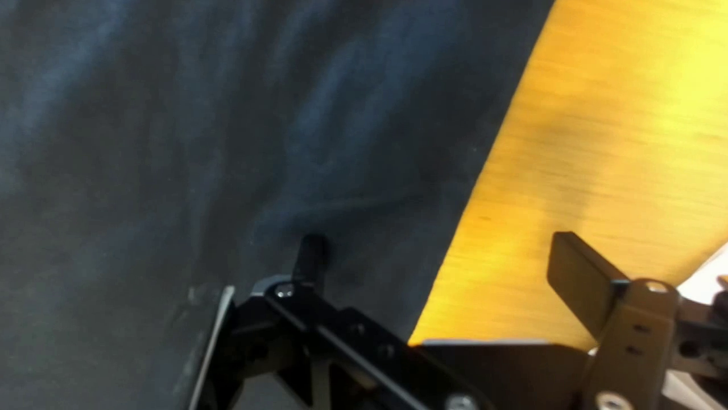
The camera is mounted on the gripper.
[request] If I'm looking through this camera, how far away is the spot at pixel (477, 39)?
[reply] 150 mm, roughly.
[request] The spot at pixel (413, 156): more than 70 mm from the lens or not?
[reply] Yes.
[request] What distance is the spot at pixel (114, 259) from the camera at?
[reply] Close to 162 mm.
[request] Of the spot at pixel (544, 53) and the spot at pixel (478, 292), which lies nearer to the camera?
[reply] That's the spot at pixel (544, 53).
